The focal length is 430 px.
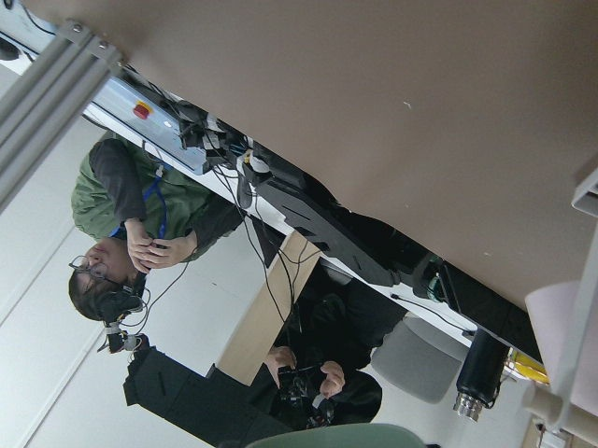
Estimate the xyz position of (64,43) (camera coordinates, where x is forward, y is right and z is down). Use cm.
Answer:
(47.5, -25.7, -20.1)

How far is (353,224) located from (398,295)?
0.66 metres

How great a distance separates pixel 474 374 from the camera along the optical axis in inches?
33.62

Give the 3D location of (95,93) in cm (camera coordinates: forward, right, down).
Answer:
(49.1, -23.1, -15.1)

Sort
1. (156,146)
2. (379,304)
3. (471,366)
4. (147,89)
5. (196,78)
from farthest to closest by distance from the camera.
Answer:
(379,304) → (156,146) → (471,366) → (147,89) → (196,78)

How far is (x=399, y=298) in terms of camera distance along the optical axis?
1.20 metres

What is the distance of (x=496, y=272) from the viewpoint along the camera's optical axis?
519 mm

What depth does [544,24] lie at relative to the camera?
0.753ft

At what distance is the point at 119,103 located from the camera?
2.928 feet

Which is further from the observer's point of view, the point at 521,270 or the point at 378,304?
the point at 378,304

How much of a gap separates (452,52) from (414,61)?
0.093ft

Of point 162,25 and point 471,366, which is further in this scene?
point 471,366

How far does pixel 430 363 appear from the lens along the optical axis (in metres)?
2.02

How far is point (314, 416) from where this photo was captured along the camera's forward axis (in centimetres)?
124.2

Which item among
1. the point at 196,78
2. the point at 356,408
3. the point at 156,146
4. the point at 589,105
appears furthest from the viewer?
the point at 356,408

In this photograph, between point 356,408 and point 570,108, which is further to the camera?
point 356,408

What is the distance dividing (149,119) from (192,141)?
0.544ft

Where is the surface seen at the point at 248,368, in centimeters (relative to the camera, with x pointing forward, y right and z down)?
(106.3, -12.6, 34.7)

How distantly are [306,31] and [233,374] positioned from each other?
0.90 meters

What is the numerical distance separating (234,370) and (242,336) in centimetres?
8.1

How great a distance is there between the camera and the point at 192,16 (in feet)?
1.22

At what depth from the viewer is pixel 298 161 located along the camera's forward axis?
52.0 centimetres

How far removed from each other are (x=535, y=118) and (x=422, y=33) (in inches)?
3.74
